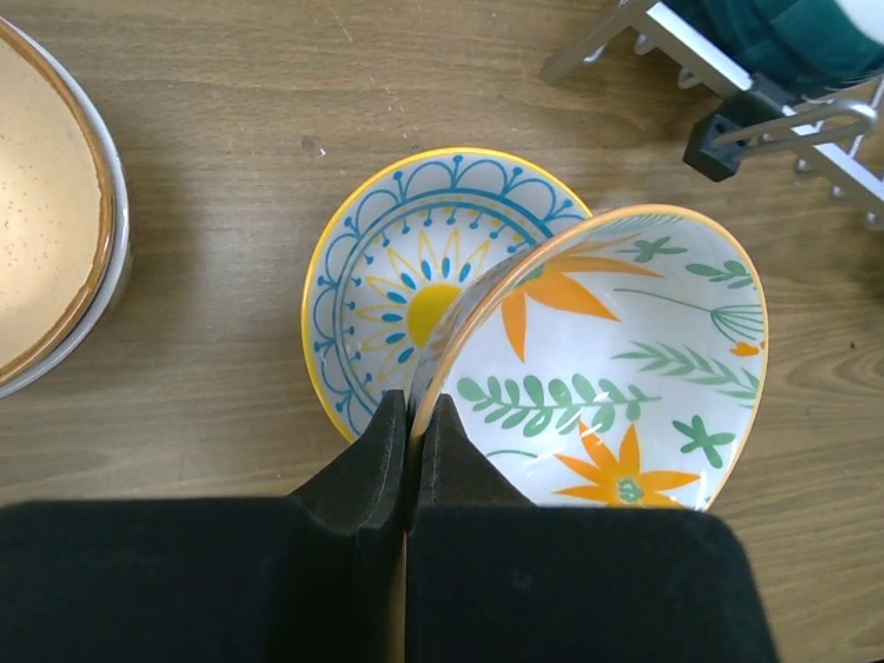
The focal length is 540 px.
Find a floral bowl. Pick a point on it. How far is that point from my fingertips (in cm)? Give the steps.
Where the fingertips would meet: at (422, 406), depth ≈ 14.9 cm
Floral bowl: at (439, 214), depth ≈ 21.6 cm
Forward = object depth - fingertip depth = 21.6 - 14.9 = 6.7 cm
Right of the fingertips ≈ 0.4 cm
Down from the fingertips ≈ -6.8 cm
Total distance = √(forward² + right² + down²) = √(6.7² + 0.4² + (-6.8)²) = 9.6 cm
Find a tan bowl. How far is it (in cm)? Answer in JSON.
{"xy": [57, 185], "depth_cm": 17.0}
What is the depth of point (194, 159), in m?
0.215
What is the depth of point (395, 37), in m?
0.231
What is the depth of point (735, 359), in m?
0.166
